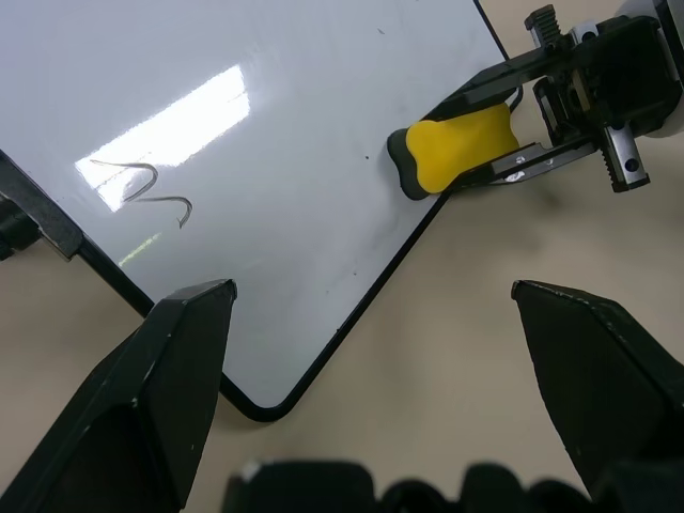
closer to viewer pixel (142, 188) vs pixel (574, 441): Pixel (574, 441)
distance pixel (206, 186) to pixel (369, 158): 80 mm
pixel (107, 158) or pixel (193, 65) farther away: Pixel (193, 65)
pixel (369, 158) z distance from camera: 193 mm
pixel (273, 125) camera distance: 162 mm
est. distance pixel (574, 441) to pixel (193, 65): 153 mm
depth of pixel (206, 186): 142 mm
pixel (142, 188) to pixel (107, 158) dist: 12 mm
